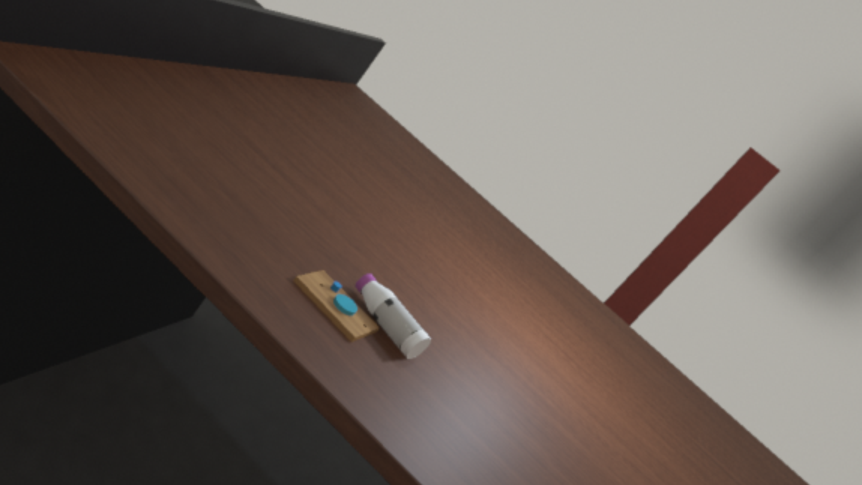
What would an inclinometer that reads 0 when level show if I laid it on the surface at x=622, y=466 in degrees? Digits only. 0
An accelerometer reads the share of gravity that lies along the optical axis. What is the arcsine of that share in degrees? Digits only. 19
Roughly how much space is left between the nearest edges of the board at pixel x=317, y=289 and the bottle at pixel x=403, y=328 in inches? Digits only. 0.4
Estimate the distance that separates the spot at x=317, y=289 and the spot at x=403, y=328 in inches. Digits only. 5.1
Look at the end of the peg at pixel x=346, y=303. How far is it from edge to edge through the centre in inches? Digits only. 1.4
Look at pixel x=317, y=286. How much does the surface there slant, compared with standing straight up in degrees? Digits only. 89
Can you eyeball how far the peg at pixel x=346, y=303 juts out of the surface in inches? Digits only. 0.3
